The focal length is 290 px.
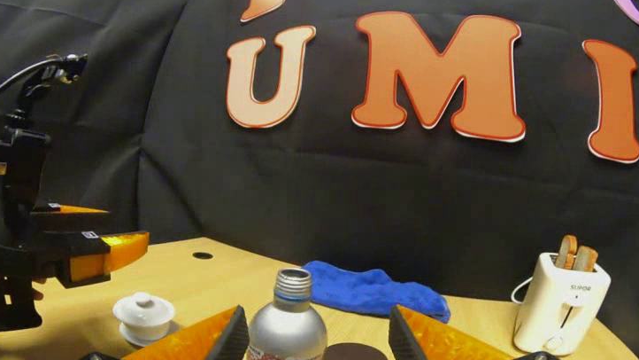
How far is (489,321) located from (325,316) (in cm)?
32.9

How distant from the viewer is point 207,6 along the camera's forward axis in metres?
0.876

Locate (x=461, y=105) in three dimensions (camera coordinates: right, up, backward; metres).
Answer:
(0.280, 0.170, -0.497)

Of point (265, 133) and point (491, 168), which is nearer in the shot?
point (491, 168)

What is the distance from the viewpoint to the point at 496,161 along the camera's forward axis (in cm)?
47.7

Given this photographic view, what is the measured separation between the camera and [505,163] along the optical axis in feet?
1.535

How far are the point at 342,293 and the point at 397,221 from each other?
0.205 metres

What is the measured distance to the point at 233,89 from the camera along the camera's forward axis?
2.548ft

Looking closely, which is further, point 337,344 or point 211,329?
point 337,344

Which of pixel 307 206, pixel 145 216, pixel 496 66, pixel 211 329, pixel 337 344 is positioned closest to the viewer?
pixel 211 329

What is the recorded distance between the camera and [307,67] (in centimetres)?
66.2

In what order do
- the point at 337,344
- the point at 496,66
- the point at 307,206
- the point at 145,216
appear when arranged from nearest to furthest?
the point at 337,344, the point at 496,66, the point at 307,206, the point at 145,216

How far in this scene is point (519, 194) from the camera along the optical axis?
45.9cm

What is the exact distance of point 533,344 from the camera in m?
0.266

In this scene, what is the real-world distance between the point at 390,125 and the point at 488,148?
0.677ft

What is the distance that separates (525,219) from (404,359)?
0.512 m

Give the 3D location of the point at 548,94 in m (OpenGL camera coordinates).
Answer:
(0.455, 0.199, -0.407)

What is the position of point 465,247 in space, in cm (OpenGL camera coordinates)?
(30.8, -15.8, -52.7)

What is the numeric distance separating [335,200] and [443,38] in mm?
484

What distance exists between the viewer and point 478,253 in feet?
1.695

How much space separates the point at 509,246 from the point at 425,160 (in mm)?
278

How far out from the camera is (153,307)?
291mm

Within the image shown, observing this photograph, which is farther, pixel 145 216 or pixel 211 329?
pixel 145 216
